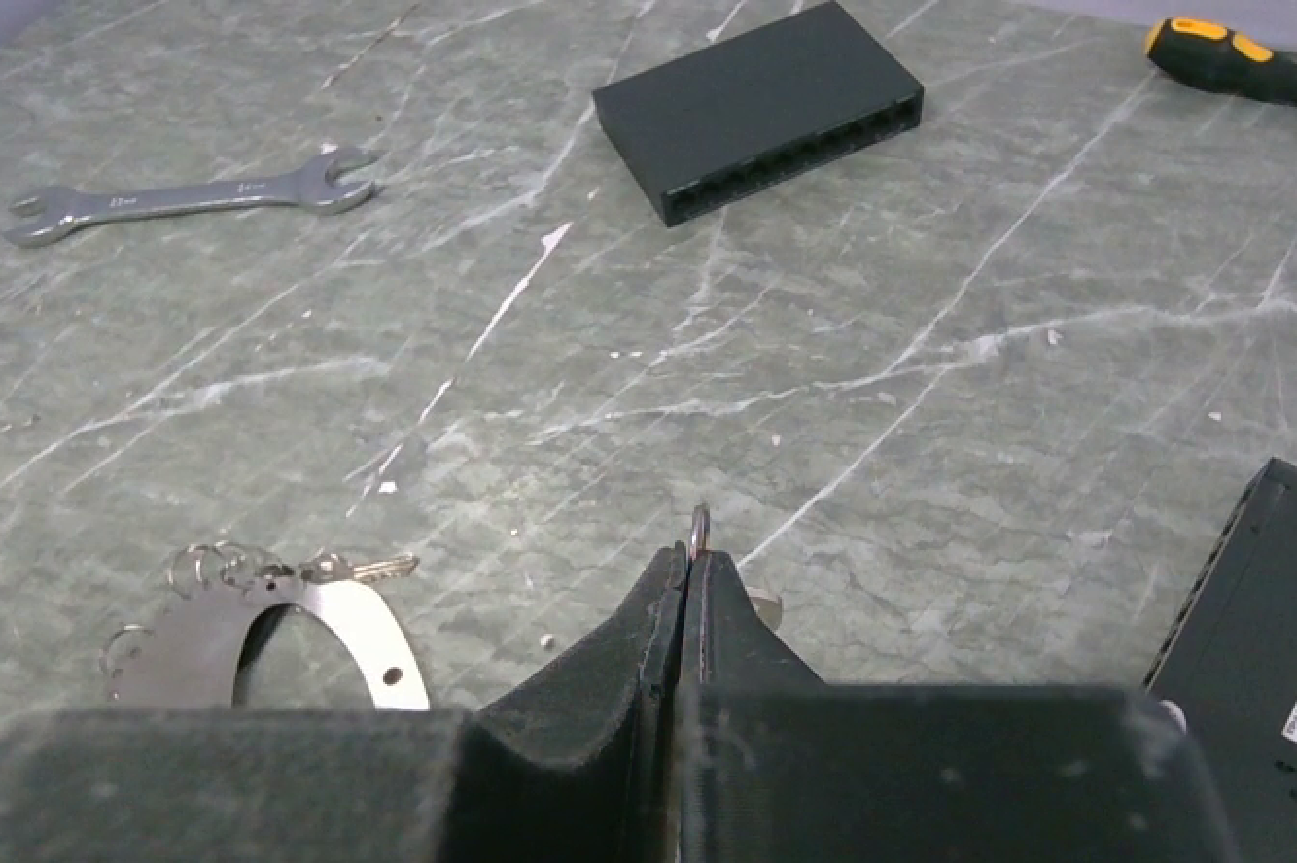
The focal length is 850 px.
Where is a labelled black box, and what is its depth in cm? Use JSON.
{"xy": [790, 96], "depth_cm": 46.2}
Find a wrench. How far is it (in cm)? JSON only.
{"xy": [63, 208], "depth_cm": 50.3}
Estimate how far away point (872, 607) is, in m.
0.336
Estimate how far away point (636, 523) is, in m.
0.364
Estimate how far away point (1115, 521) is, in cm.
34.5
